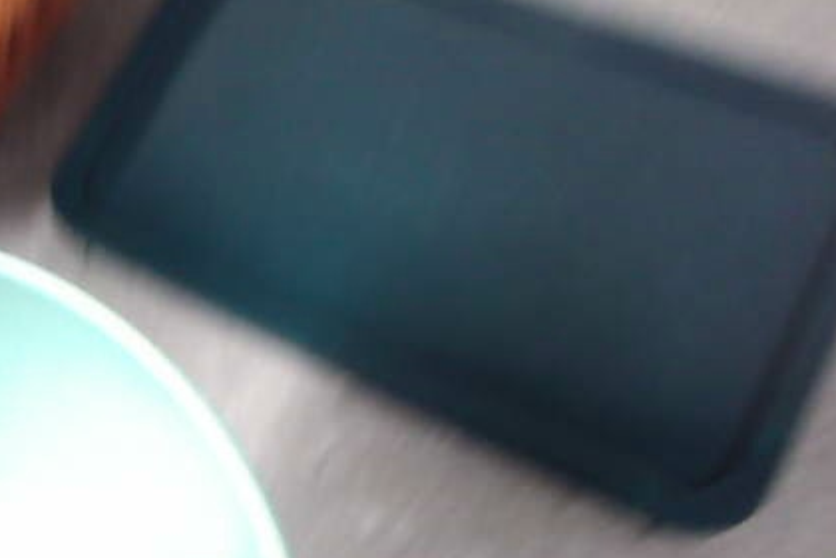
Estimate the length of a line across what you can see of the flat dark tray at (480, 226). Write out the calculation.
Actual size ≈ 27.0 cm
Opposite edges: (148, 26), (831, 351)
Size in pixels = sqrt((831 - 148)^2 + (351 - 26)^2) = 756 px
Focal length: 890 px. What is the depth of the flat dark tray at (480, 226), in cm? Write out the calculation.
Distance from the camera = focal length * actual size / size in pixels = 890 * 27.0 / 756 = 31.8 cm
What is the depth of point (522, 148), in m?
0.315
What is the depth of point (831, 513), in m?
0.271
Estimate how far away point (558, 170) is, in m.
0.311
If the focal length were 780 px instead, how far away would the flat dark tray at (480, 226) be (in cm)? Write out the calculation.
Distance from the camera = focal length * actual size / size in pixels = 780 * 27.0 / 756 = 27.9 cm
